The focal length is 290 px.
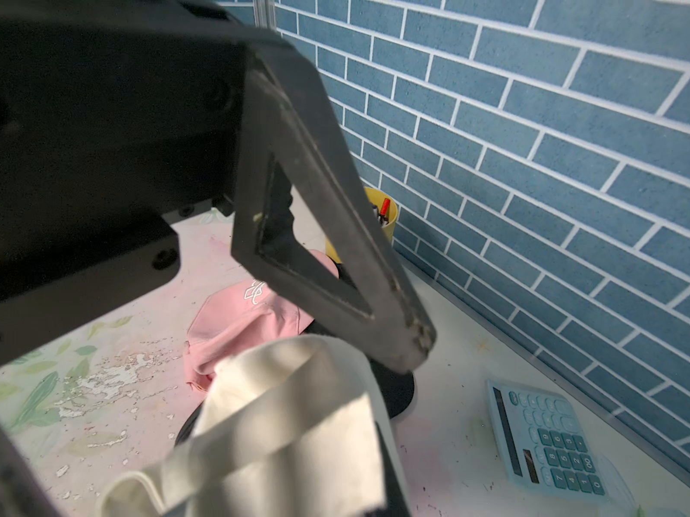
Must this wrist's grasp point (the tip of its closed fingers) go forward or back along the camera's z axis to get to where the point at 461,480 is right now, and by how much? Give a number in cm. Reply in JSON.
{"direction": "forward", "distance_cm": 25.8}

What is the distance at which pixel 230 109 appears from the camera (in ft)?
0.248

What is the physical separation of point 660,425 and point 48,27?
64.7 cm

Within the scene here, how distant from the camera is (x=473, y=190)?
47.0cm

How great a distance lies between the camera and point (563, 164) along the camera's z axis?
0.366m

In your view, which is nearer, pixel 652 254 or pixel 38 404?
pixel 652 254

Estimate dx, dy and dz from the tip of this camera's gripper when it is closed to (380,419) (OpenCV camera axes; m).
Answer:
(0.006, -0.016, -0.022)

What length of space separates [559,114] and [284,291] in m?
0.416

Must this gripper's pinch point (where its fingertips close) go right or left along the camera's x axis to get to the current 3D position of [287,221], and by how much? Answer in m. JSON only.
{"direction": "left", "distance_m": 0.022}

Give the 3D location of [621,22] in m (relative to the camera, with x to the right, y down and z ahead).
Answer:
(0.276, -0.220, 0.289)

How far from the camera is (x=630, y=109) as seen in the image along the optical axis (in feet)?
1.000

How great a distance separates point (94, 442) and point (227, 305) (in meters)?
0.211

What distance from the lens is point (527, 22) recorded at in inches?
13.47

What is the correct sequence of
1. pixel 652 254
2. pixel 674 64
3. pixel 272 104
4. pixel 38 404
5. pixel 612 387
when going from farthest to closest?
pixel 612 387 → pixel 38 404 → pixel 652 254 → pixel 674 64 → pixel 272 104

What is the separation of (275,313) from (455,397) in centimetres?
28.9

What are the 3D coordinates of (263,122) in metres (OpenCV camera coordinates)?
(-0.020, -0.031, 0.073)

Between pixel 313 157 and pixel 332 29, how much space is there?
0.621 m

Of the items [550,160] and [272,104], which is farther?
[550,160]

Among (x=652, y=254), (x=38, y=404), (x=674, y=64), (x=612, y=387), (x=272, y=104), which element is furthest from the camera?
(x=612, y=387)

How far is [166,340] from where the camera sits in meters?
0.460

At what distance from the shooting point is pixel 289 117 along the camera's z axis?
0.069m

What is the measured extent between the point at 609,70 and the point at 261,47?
0.408m

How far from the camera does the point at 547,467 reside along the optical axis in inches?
13.77

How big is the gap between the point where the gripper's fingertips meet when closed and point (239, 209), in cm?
7.7

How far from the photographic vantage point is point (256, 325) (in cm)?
36.5

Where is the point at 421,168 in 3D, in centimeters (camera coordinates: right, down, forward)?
(14.1, -15.1, 52.9)

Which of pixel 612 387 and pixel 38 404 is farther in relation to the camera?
pixel 612 387
